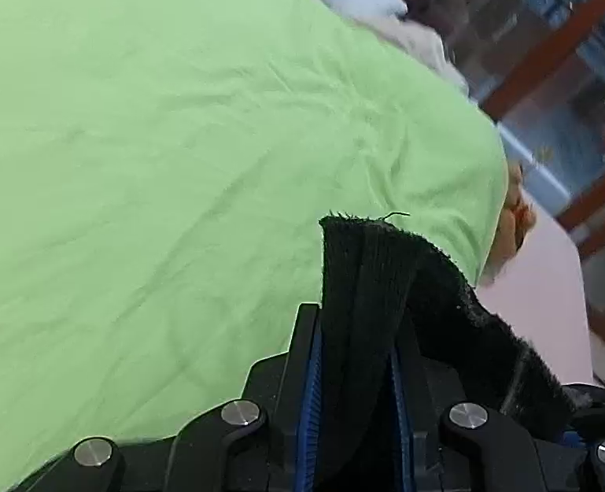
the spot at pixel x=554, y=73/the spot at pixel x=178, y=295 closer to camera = The spot at pixel x=178, y=295.
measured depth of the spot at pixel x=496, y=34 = 2.093 metres.
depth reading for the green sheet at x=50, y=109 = 0.278 metres.
